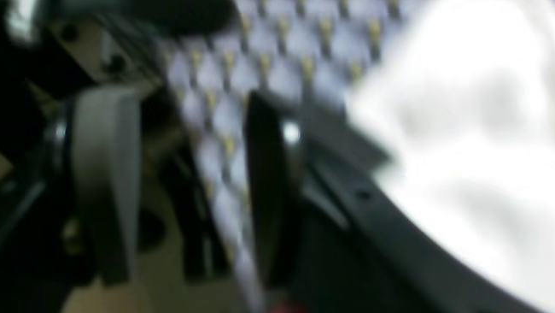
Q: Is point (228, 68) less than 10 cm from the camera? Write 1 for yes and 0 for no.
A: 0
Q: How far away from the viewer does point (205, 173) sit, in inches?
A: 9.8 in.
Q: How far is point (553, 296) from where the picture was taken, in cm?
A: 17.9 cm.
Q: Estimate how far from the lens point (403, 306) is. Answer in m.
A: 0.066 m.
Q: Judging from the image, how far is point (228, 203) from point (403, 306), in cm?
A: 17.4 cm.
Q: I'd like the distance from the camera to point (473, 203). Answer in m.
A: 0.198 m.
